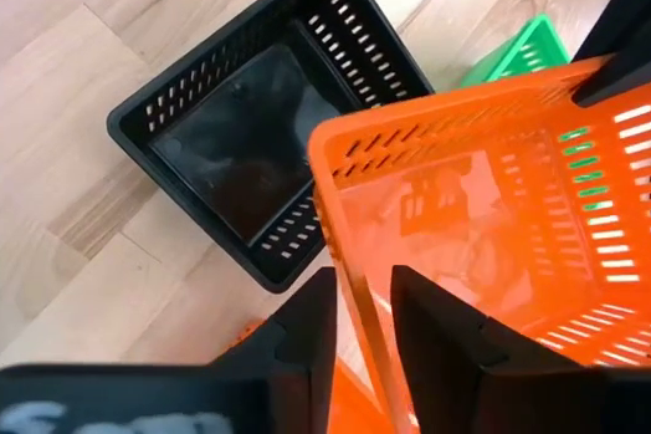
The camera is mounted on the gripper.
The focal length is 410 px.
If I poke the orange basket near (538, 198) on its left side, will it slide toward the centre of the photo?
A: yes B: no
B
For the shortest reach from an image edge to the orange basket near (538, 198), should the arm enter from the right or left edge?
A: right B: left
A
